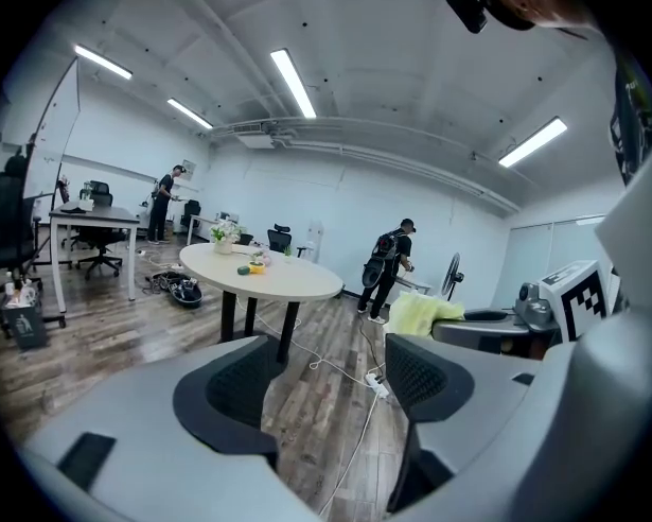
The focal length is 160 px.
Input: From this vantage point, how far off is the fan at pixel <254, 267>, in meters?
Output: 0.729 m.
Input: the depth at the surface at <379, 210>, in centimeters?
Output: 320.3 cm.
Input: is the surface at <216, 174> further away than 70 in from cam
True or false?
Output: True.
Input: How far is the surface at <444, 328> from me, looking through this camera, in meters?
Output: 0.139 m.
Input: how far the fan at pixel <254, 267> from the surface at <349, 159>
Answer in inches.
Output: 140.5 in.
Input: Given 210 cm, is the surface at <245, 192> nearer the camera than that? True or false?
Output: False.
